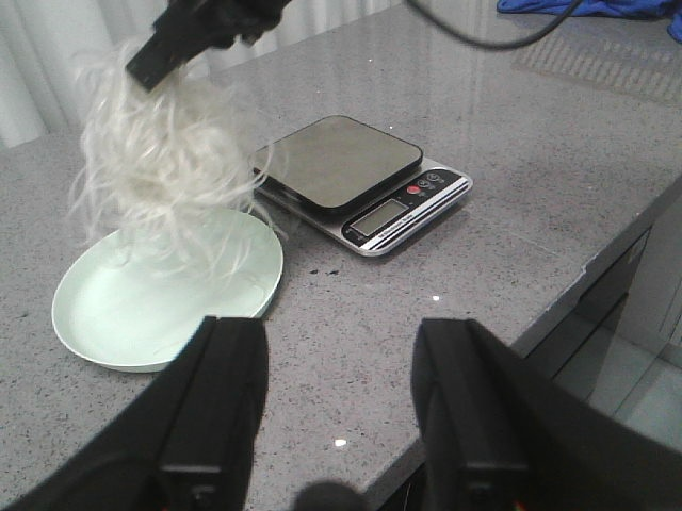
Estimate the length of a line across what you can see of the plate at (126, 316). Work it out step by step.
True size ≈ 18.0 cm
Edges: (62, 342), (269, 228)
Apparent size = sqrt((269 - 62)^2 + (342 - 228)^2) = 236 px
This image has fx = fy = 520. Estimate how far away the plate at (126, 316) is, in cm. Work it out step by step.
Depth = focal length * true size / apparent size = 520 * 18.0 / 236 = 39.7 cm
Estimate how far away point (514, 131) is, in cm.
60.4
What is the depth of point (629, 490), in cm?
6.1
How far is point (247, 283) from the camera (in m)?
0.43
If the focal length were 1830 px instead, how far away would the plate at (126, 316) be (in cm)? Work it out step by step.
Depth = focal length * true size / apparent size = 1830 * 18.0 / 236 = 139.6 cm
